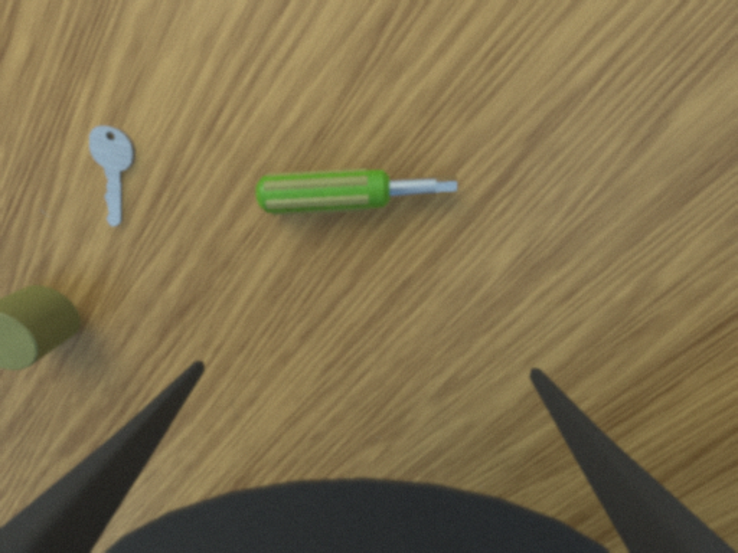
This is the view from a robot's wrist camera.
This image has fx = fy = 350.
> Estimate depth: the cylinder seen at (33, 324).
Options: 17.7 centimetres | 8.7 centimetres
17.7 centimetres
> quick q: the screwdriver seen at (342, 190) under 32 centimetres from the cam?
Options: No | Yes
Yes
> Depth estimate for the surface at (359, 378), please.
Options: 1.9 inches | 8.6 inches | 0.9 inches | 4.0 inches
8.6 inches
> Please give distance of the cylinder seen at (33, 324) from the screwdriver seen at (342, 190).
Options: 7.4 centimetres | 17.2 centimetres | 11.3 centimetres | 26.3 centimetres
17.2 centimetres
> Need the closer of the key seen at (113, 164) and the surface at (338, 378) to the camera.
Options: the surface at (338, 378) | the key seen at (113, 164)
the key seen at (113, 164)
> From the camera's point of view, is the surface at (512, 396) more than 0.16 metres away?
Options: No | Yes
Yes
